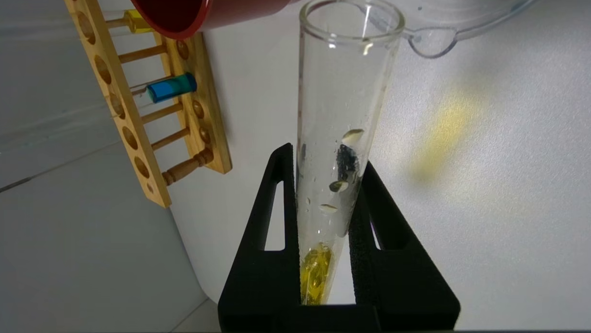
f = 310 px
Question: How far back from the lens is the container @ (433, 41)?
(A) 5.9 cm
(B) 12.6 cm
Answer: B

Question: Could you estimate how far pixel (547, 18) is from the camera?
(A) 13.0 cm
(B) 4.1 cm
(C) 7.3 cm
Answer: A

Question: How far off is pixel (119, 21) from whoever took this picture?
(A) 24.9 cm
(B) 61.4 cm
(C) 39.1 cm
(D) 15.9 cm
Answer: A

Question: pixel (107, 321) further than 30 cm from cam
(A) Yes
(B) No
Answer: A

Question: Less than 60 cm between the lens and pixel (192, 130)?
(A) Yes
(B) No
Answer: A

